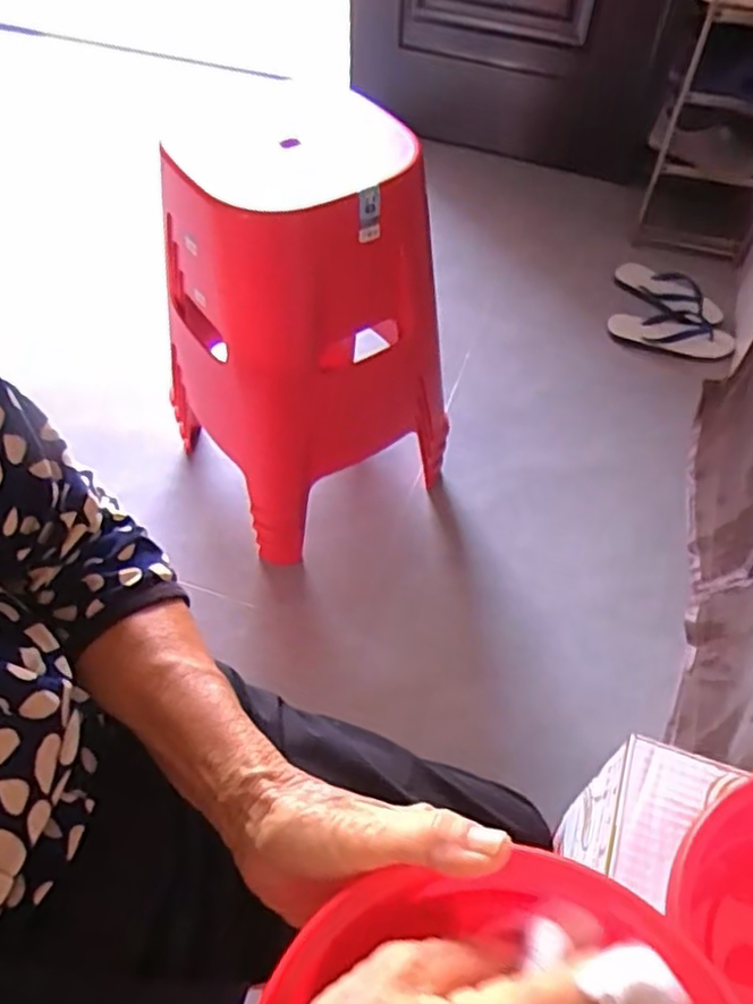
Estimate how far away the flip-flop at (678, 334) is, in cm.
162.3
